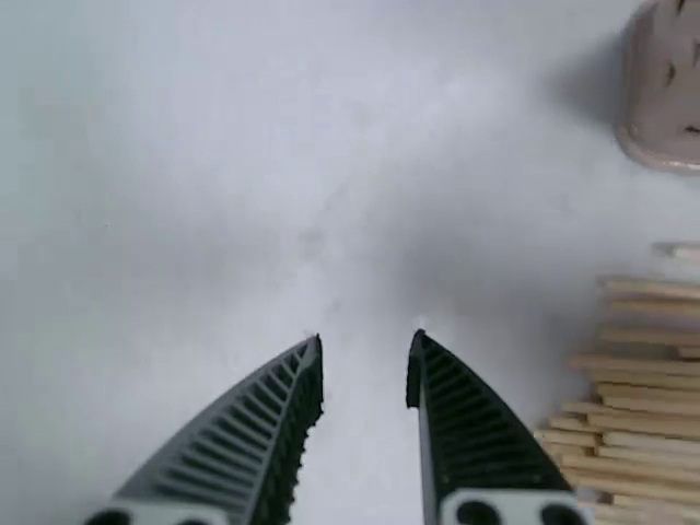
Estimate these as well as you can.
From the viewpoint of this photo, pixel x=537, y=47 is 19.7 cm away.
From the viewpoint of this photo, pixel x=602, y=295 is 19.2 cm away.
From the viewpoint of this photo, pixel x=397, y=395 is 19.9 cm away.
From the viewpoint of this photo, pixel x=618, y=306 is 19.1 cm away.
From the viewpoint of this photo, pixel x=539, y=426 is 19.4 cm away.
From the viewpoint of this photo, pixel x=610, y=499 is 18.6 cm away.
